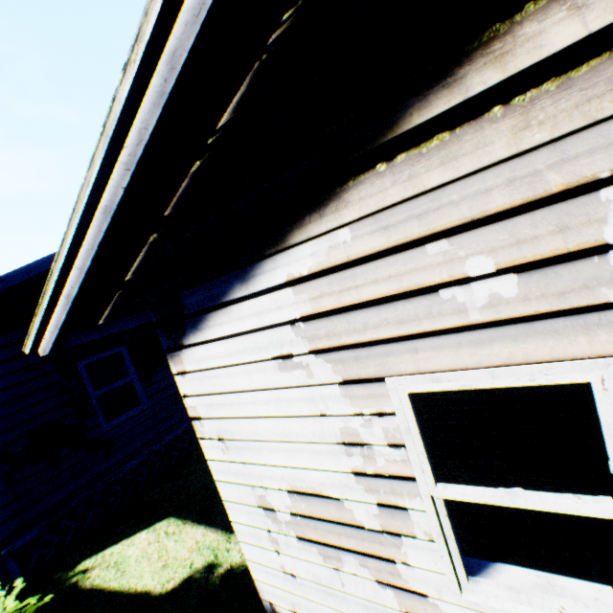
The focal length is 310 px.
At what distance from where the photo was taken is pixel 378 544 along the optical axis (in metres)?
2.23

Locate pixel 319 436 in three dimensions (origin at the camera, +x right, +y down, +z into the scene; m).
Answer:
(0.09, 0.95, 2.25)

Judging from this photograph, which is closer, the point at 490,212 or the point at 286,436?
the point at 490,212

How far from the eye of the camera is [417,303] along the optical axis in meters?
1.65

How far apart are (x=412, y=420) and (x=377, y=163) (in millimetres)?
1463

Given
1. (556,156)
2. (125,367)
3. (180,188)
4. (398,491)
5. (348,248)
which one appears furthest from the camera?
(125,367)

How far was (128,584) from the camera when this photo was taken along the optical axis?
4531 millimetres

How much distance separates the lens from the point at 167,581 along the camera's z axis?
436 centimetres

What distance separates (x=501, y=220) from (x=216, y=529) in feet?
19.6

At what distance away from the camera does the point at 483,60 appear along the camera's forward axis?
127 centimetres

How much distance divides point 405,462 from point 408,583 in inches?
40.4

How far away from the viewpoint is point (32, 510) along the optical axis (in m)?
5.43

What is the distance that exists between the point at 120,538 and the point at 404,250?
7.22 metres

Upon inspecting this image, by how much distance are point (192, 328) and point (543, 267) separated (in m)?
2.43

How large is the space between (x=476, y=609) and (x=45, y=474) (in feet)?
23.3

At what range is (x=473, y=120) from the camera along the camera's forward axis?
133 cm

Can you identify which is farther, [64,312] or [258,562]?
[258,562]

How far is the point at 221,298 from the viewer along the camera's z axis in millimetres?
2379

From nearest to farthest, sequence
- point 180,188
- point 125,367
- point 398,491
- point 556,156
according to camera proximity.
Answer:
point 556,156 < point 398,491 < point 180,188 < point 125,367

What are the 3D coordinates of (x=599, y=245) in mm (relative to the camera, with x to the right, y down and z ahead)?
(1181, -246, 1237)

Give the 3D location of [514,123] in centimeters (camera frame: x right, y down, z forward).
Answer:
(86, -76, 127)

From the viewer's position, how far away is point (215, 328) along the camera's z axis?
2.50 metres

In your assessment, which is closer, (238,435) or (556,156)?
(556,156)
